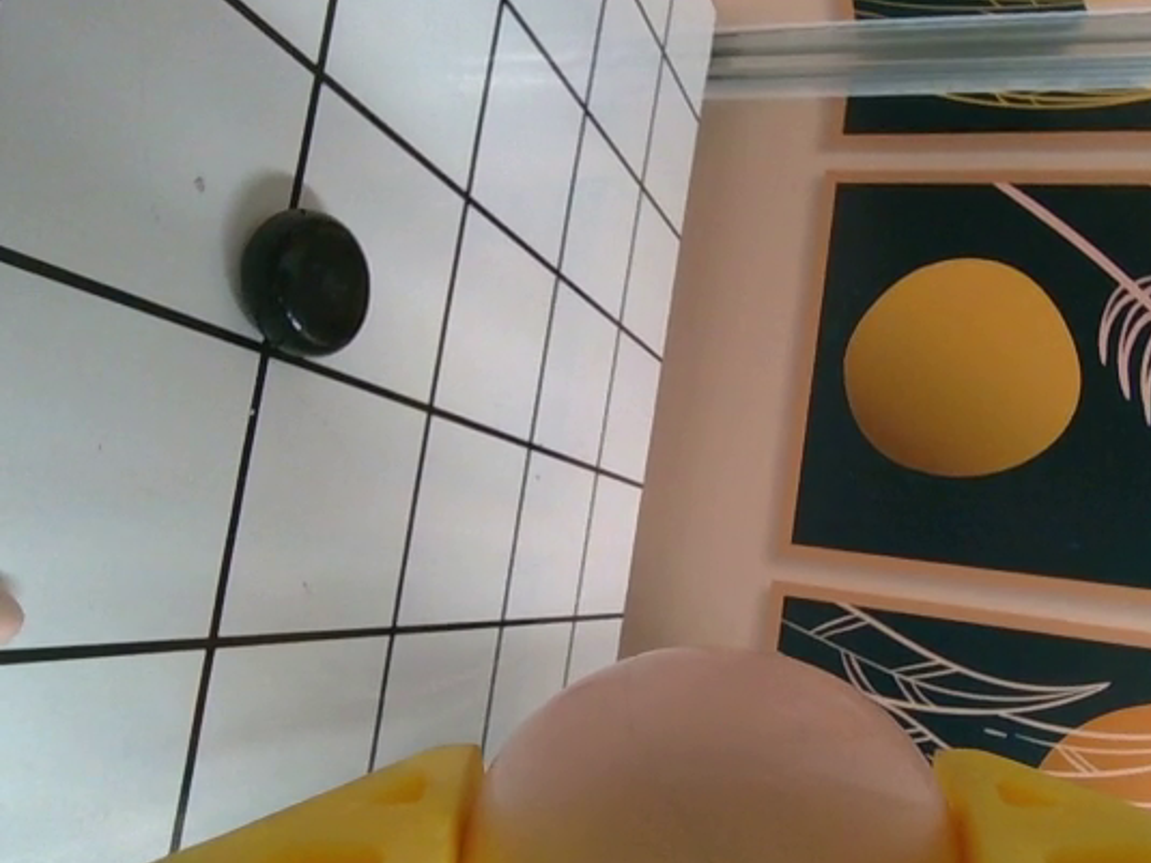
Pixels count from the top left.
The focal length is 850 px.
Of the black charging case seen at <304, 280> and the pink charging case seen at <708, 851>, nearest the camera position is the pink charging case.
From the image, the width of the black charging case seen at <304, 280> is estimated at 0.044m.
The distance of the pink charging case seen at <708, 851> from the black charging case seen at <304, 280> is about 0.259m.
